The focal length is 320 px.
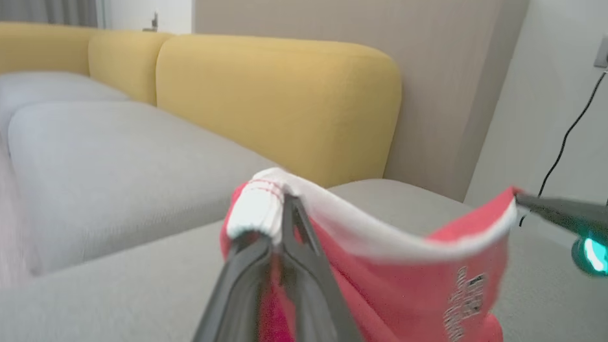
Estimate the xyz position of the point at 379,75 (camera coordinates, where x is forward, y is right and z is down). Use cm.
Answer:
(86.7, 19.9, -25.4)

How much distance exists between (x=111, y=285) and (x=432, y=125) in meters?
0.915

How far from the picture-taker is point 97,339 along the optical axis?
262 millimetres

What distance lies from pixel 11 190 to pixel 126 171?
3.323 ft

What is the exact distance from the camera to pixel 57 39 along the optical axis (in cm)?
212.0

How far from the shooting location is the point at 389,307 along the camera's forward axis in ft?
0.448

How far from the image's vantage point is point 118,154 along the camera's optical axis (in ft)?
2.420

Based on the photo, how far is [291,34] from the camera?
1.297 metres

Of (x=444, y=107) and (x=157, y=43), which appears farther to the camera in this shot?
(x=157, y=43)

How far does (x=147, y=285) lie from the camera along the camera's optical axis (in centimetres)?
33.6

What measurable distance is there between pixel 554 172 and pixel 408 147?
44.4 cm

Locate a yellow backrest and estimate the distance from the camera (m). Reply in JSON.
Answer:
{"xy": [275, 103], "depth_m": 0.947}

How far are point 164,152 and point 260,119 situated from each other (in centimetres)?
33.2

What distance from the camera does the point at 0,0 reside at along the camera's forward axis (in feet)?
7.916

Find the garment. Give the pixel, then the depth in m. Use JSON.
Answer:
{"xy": [418, 298], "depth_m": 0.148}

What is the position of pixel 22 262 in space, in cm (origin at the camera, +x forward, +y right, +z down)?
(84.0, -83.9, 27.1)

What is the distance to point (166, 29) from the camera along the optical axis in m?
1.998

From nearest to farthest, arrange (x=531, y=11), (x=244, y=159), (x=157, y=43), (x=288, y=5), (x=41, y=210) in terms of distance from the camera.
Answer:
(x=41, y=210), (x=244, y=159), (x=531, y=11), (x=288, y=5), (x=157, y=43)

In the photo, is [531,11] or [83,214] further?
[531,11]
